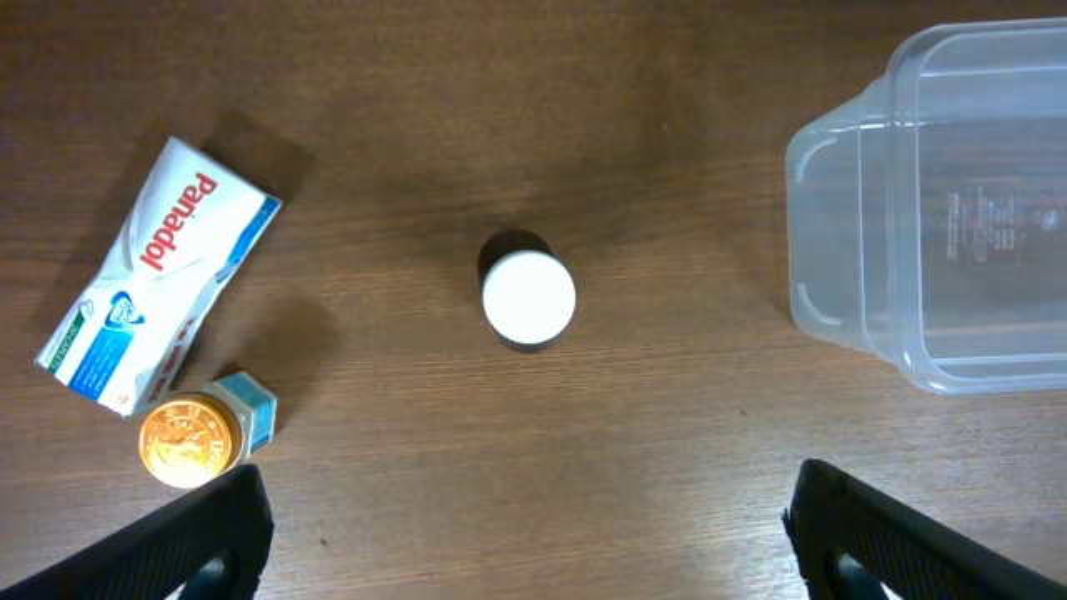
(1) Which direction, left or right, would you tug the white red-lettered pack to get it nearer the middle of the image?
Solution: Right.
(2) In a per-half count of items, which half's total, right or left, does the white red-lettered pack add to?
Solution: Left.
